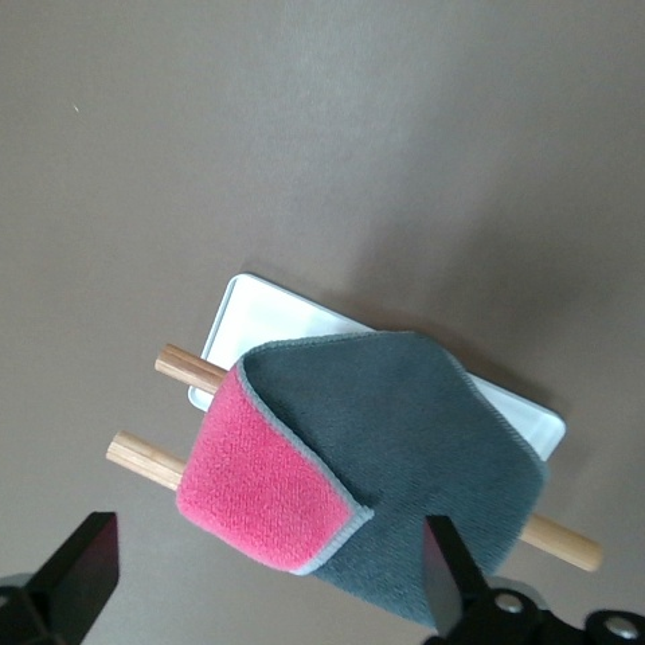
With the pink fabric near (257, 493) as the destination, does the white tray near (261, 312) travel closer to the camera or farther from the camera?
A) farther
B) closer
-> B
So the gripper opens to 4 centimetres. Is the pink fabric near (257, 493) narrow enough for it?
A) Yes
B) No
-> B
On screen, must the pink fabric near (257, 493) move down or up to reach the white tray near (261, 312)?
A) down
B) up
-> B
